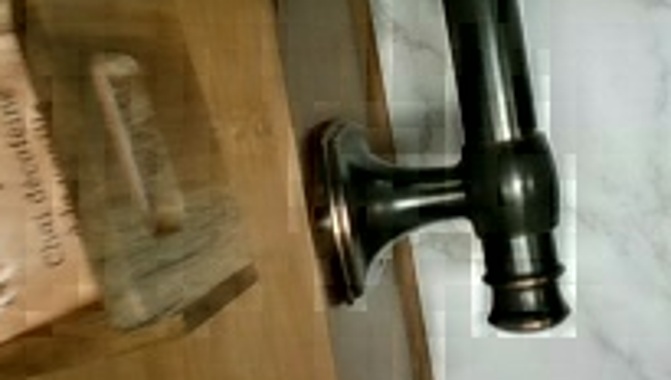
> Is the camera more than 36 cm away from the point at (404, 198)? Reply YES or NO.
NO
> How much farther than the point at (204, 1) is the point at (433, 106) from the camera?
About 12.1 cm
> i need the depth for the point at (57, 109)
About 19.3 cm
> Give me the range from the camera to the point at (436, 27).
About 36.3 cm
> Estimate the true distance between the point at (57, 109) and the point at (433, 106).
About 19.5 cm
